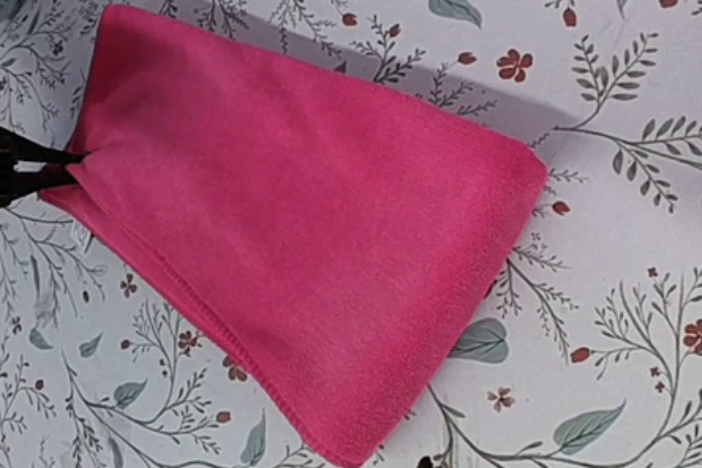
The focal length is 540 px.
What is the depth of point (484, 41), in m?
0.234
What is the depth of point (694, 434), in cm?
16.1
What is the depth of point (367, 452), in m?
0.215
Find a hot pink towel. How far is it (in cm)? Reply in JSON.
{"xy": [329, 223], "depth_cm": 24.1}
